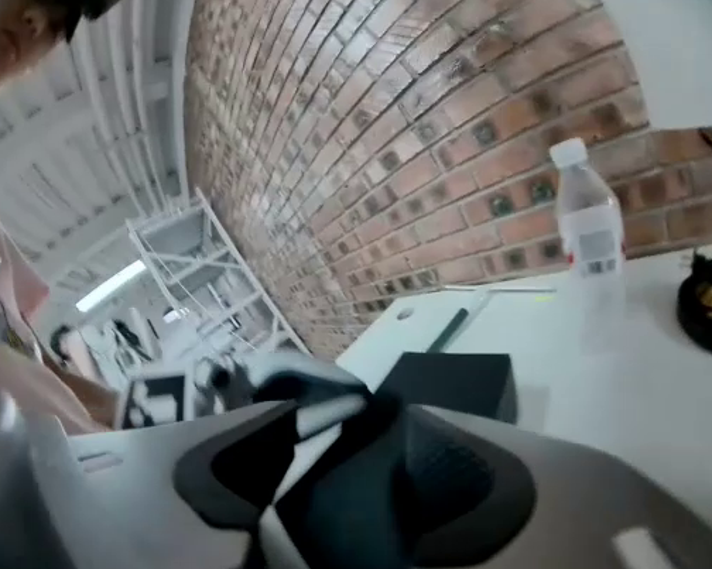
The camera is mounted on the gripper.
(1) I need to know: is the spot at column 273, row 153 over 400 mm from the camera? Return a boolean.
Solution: true
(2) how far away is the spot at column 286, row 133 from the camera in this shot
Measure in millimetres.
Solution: I'd say 590 mm.
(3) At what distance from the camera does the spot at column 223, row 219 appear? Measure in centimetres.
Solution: It's 142.4 cm away.
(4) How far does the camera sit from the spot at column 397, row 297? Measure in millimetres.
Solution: The spot at column 397, row 297 sits about 675 mm away.
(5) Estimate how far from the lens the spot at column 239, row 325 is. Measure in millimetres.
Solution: It's 2405 mm away.
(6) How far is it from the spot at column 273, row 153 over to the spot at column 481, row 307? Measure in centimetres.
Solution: That's roughly 80.0 cm.
